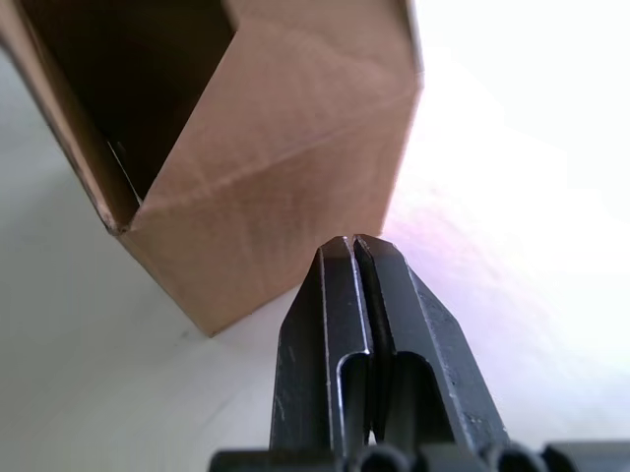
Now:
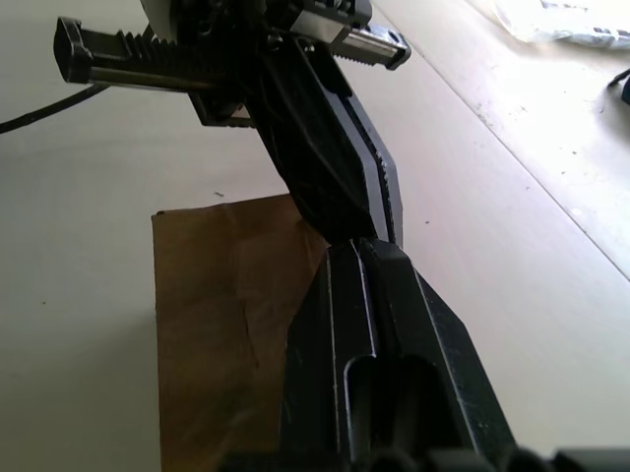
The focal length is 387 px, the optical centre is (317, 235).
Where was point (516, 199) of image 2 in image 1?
out of view
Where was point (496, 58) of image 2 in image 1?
out of view
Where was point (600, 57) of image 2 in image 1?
out of view
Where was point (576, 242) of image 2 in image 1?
out of view
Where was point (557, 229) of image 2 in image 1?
out of view
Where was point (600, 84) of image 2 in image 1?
out of view
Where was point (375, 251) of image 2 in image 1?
on the gripper
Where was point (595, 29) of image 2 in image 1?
out of view
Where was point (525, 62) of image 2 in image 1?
out of view
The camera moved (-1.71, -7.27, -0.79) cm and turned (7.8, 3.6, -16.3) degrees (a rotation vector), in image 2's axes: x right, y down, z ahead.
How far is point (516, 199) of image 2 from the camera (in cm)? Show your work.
In image 1: out of view, so can't triangulate
Depth by eye ~ 24.3 cm
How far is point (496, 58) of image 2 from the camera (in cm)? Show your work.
In image 1: out of view, so can't triangulate
Depth by eye ~ 34.9 cm
